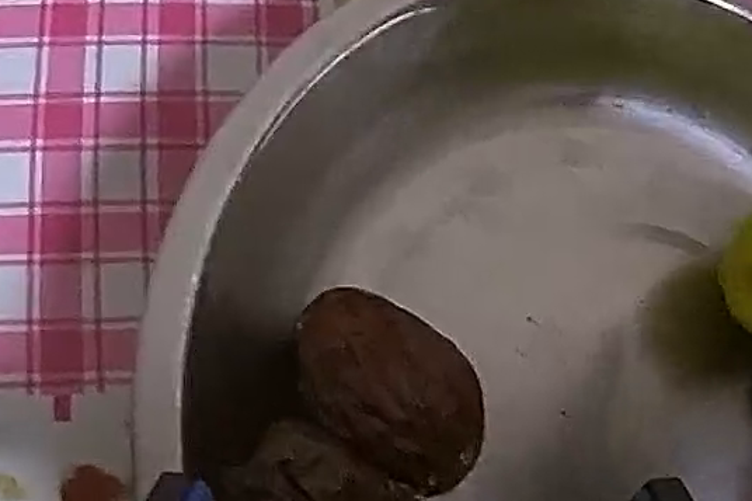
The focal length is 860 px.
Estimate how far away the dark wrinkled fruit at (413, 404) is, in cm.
15.7
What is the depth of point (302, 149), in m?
0.167
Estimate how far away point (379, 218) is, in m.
0.190
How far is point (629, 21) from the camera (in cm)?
21.2
